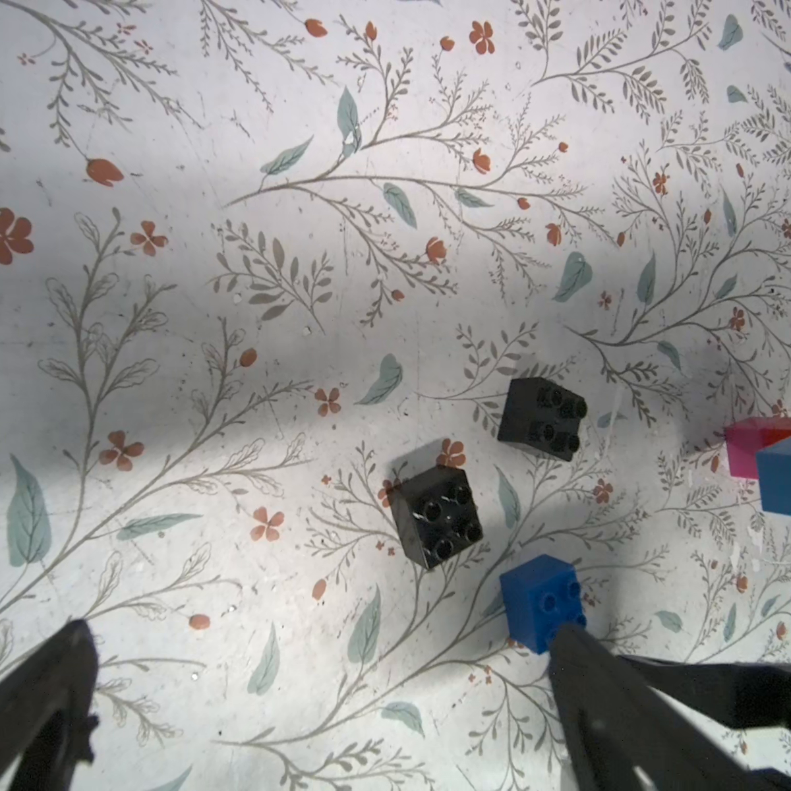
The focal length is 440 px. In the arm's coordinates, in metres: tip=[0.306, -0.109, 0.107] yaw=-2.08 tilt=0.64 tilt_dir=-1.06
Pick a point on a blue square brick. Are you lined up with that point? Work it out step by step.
Blue square brick: pixel (541, 601)
Where the gripper would land if lowered vertically: (254, 543)
Error right in the picture ~ 0.131 m
Error up in the picture ~ -0.031 m
Picture right, in the arm's axes = (cos(yaw), sin(yaw)) = (cos(-2.08), sin(-2.08)) = (-0.487, -0.873)
Picture up, in the arm's axes = (-sin(yaw), cos(yaw)) = (0.873, -0.487)
Move = error right * picture right + error up * picture up = 0.131 * (-0.487, -0.873) + (-0.031) * (0.873, -0.487) = (-0.091, -0.099) m
Target = tip + move = (0.306, -0.109) + (-0.091, -0.099) = (0.215, -0.208) m
Length of the move = sqrt((-0.091)**2 + (-0.099)**2) = 0.134 m
Lined up (within 0.02 m)? 0.134 >= 0.02, so no
